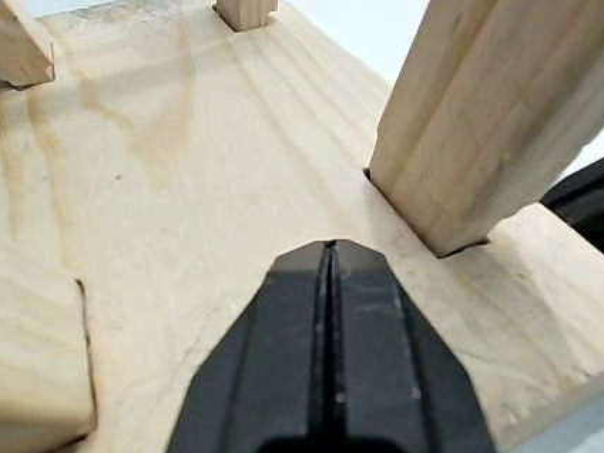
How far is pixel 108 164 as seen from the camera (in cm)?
13.9

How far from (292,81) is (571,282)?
0.117 meters

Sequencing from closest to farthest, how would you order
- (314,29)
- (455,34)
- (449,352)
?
(449,352), (455,34), (314,29)

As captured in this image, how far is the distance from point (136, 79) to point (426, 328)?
156 mm

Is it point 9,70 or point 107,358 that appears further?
point 9,70

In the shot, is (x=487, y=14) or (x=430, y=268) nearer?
(x=487, y=14)

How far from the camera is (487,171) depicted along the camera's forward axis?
84 millimetres

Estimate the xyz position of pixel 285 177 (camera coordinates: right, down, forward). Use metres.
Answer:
(-0.005, -0.015, 0.128)

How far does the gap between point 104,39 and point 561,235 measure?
7.99 inches

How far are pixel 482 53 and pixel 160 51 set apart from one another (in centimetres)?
15.1

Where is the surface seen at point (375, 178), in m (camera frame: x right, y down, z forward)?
(0.021, -0.014, 0.122)

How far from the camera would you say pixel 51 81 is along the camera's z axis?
0.178 metres

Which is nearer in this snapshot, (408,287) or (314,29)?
(408,287)

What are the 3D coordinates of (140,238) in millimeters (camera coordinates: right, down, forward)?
(-43, 3, 117)

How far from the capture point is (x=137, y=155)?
5.54 inches

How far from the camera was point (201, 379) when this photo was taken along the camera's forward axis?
6.4 centimetres

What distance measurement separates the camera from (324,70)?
6.62 inches

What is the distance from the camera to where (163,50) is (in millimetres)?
191

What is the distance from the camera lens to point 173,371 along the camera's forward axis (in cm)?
9.0

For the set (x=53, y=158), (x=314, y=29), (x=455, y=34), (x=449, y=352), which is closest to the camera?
(x=449, y=352)

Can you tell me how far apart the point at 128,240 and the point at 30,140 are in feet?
0.216

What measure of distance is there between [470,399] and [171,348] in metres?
0.062

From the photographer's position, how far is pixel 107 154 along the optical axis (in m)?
0.142
